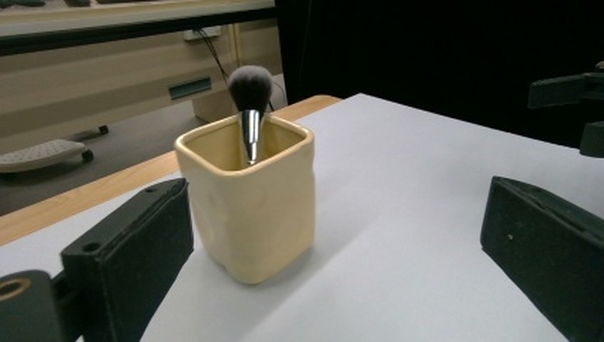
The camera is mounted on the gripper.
depth reading for the surface at (163, 26) = 97 cm
depth reading for the surface at (373, 288) = 24 cm
depth reading for the surface at (200, 16) = 104 cm
depth reading for the surface at (120, 128) = 199 cm
depth reading for the surface at (459, 146) = 43 cm
depth reading for the surface at (51, 188) = 144 cm
real distance the surface at (51, 188) to the surface at (459, 146) = 173 cm
